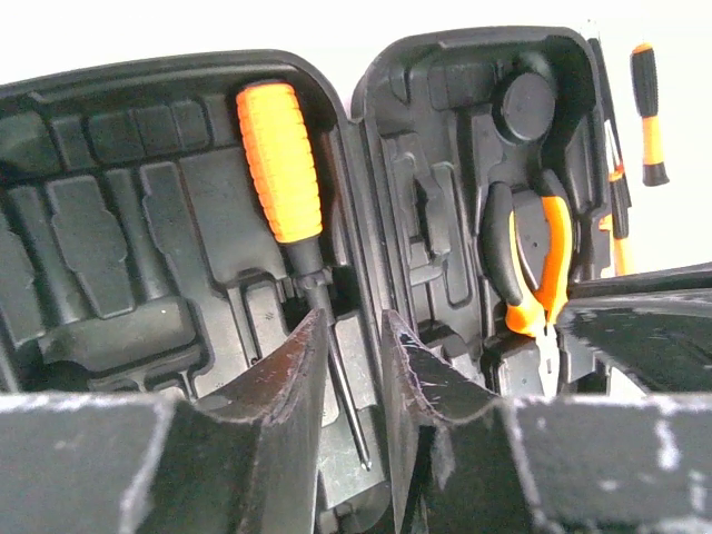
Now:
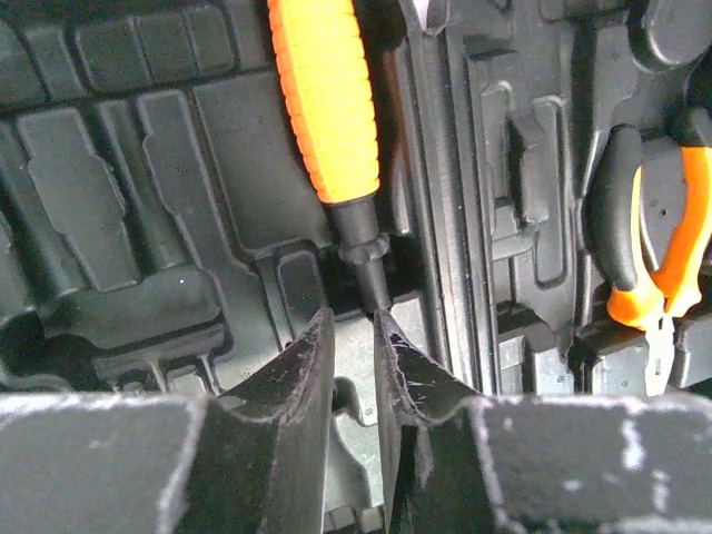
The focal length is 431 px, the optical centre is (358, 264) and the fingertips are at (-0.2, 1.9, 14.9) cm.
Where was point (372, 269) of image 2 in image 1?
[319, 293]
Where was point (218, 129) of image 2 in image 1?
[198, 190]
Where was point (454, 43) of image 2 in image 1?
[371, 128]
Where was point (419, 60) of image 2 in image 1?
[347, 140]
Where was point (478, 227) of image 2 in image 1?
[398, 257]
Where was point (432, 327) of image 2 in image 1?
[368, 339]
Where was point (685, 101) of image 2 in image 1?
[540, 166]
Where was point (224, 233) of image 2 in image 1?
[203, 268]
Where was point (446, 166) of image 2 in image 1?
[371, 213]
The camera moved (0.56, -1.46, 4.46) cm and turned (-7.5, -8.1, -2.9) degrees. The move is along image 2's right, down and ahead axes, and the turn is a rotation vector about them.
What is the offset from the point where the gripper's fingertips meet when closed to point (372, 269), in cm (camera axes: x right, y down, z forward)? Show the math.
Match in image 1: (319, 293)
Lens distortion: small
With the camera's turn undone = (319, 293) rotated by (7.5, 8.1, 2.9) degrees = (380, 236)
Disparity in y = 236 - 269 = -33 px
Pixels from centre = 236 - 264 = -28 px
Depth = (focal length · move down - pixels from centre · move ahead) / disparity = (431 · (-1.46) - (-28) · 4.46) / (-33) = (-629.26 - (-124.88)) / (-33) = -504.38 / (-33) = 15.3 cm
Right of the camera = (x - centre x) · depth / focal length = (372 - 358) · 15.3 / 431 = 0.5 cm
Down from the camera = (y - centre y) · depth / focal length = (269 - 264) · 15.3 / 431 = 0.2 cm
Offset = (right, down, depth) - fingertips = (0.5, 0.2, 15.3) - (-0.2, 1.9, 14.9) = (0.7, -1.7, 0.4) cm
Between the fingers? maybe
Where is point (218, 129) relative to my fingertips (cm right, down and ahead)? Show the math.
Match in image 1: (198, 190)
Lens distortion: small
With the camera's turn undone = (198, 190) rotated by (7.5, 8.1, 2.9) degrees = (266, 128)
Disparity in x = 266 - 218 = 48 px
Pixels from centre = 266 - 358 = -92 px
Depth = (focal length · move right - pixels from centre · move ahead) / disparity = (431 · 0.56 - (-92) · 4.46) / 48 = (241.36 - (-410.32)) / 48 = 651.68 / 48 = 13.6 cm
Right of the camera = (x - centre x) · depth / focal length = (218 - 358) · 13.6 / 431 = -4.4 cm
Down from the camera = (y - centre y) · depth / focal length = (129 - 264) · 13.6 / 431 = -4.3 cm
Offset = (right, down, depth) - fingertips = (-4.4, -4.3, 13.6) - (-0.2, 1.9, 14.9) = (-4.2, -6.2, -1.3) cm
Between the fingers? no
